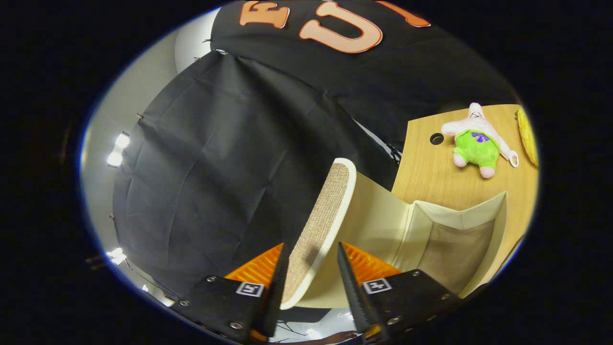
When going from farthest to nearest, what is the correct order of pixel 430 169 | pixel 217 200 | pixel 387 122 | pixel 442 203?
pixel 387 122 > pixel 217 200 > pixel 430 169 > pixel 442 203

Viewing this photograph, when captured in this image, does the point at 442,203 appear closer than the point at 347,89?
Yes

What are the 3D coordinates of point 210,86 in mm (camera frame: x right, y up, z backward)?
(-609, 646, -639)

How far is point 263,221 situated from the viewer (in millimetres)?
739

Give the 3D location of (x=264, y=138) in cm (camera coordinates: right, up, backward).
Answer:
(-22.9, 22.9, -73.8)

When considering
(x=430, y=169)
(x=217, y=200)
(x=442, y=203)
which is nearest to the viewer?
(x=442, y=203)

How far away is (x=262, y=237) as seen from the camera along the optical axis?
731 mm

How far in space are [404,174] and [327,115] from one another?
1.889ft

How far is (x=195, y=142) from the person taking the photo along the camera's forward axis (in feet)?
2.110

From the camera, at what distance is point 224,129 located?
68.9 cm

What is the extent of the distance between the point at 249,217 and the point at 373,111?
3.197 ft

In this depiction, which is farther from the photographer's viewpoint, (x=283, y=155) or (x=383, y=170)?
(x=383, y=170)

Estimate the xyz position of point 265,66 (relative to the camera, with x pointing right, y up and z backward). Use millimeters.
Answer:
(-282, 810, -710)

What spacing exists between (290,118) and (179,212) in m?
0.832

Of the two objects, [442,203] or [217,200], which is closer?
[442,203]

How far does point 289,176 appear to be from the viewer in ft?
2.549

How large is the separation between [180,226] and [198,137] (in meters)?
0.549

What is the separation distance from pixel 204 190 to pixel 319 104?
828 millimetres

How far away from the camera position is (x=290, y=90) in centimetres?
77.6

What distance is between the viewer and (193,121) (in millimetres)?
628

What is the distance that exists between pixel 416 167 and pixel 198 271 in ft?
3.939

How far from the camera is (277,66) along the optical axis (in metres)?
0.712

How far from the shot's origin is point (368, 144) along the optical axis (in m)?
0.964
